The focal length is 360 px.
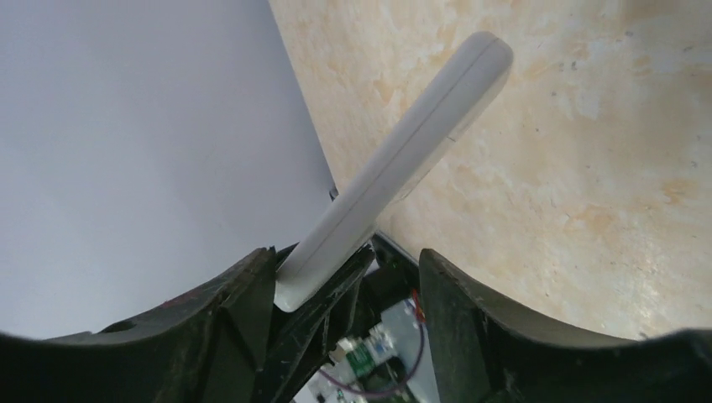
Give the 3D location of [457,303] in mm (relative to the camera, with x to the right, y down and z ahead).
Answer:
(27, 26, 95)

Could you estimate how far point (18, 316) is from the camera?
0.631 metres

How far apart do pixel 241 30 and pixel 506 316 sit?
0.692m

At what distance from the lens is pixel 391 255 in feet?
1.864

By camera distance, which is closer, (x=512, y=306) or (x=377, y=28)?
(x=512, y=306)

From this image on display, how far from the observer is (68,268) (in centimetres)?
64.2

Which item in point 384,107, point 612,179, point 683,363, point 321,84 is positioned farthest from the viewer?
point 321,84

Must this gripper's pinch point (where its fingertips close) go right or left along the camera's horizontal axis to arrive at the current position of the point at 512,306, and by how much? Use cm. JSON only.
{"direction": "right", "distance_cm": 4.2}

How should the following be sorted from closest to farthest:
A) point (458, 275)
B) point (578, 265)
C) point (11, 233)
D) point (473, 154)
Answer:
point (458, 275) < point (578, 265) < point (473, 154) < point (11, 233)

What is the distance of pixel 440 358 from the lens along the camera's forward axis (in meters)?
0.114

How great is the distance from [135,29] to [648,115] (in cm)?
68.4

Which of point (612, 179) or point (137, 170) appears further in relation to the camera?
point (137, 170)

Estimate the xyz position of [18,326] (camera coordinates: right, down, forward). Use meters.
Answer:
(-0.597, 0.216, 0.634)

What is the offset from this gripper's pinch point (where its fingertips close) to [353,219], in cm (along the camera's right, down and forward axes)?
(0.3, -1.5, -1.2)

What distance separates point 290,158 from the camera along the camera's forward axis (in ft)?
2.452

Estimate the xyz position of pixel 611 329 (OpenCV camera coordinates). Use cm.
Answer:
(16.5, 8.1, 23.2)

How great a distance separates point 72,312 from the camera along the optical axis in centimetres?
66.6

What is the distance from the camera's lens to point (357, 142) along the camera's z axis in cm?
51.2

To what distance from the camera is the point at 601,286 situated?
8.84 inches

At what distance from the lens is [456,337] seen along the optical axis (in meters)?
0.096

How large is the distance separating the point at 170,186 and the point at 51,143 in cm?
18.6

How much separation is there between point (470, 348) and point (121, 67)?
69.5 cm

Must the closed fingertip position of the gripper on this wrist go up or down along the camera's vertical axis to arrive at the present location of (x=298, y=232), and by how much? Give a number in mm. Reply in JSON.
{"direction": "down", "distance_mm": 42}

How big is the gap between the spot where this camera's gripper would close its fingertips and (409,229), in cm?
33.8

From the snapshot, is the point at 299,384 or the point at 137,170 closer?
the point at 299,384

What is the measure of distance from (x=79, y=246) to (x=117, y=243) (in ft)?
0.193

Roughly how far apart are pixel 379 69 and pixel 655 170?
0.252 metres
